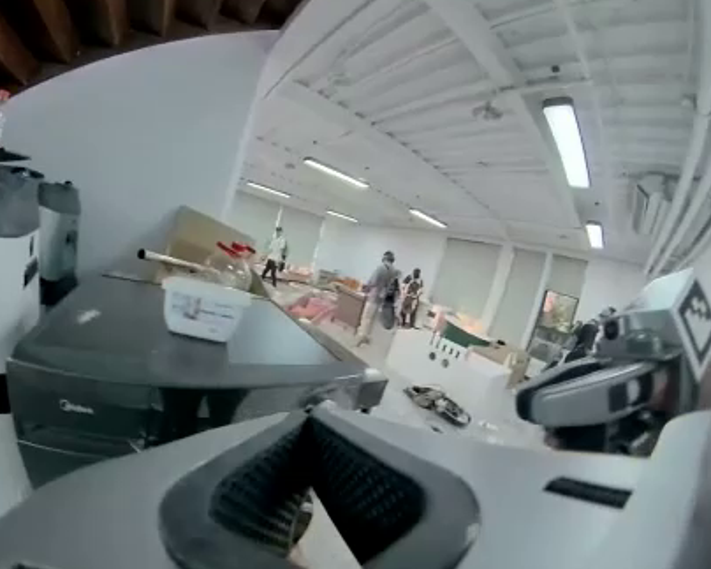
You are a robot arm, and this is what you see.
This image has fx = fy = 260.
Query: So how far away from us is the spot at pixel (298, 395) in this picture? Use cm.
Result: 41.7 centimeters
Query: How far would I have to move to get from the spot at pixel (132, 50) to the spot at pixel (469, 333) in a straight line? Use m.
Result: 5.595 meters
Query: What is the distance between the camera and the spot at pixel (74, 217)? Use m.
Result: 0.766 meters
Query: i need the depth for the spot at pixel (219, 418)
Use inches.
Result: 13.0 inches
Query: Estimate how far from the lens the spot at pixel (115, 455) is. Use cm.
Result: 24.3 centimeters
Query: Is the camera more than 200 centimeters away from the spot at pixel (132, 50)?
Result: No
